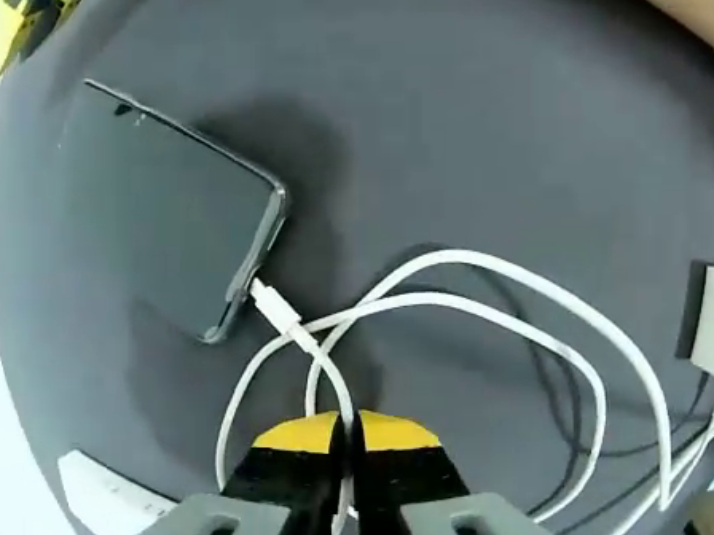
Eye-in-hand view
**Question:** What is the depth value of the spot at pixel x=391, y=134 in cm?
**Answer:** About 11.7 cm

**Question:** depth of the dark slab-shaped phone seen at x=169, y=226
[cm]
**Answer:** About 13.9 cm

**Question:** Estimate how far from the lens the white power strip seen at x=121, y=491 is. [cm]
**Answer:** About 15.8 cm

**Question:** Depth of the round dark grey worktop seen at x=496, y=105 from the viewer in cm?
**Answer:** About 10.8 cm

